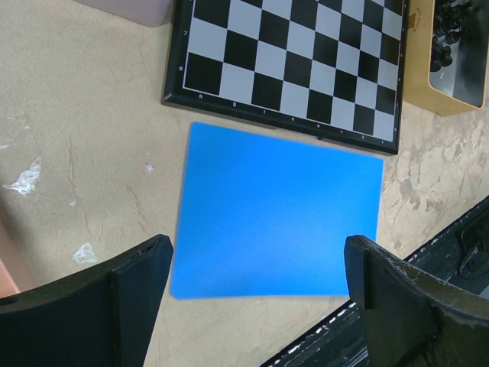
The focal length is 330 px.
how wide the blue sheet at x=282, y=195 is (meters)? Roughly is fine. roughly 0.16 meters
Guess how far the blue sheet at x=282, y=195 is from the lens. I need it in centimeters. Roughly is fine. Roughly 34 centimeters from the viewpoint.
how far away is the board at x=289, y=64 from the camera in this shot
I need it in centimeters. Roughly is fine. Roughly 33 centimeters.
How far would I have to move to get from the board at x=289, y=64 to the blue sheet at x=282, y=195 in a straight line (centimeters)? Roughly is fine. About 13 centimeters apart.
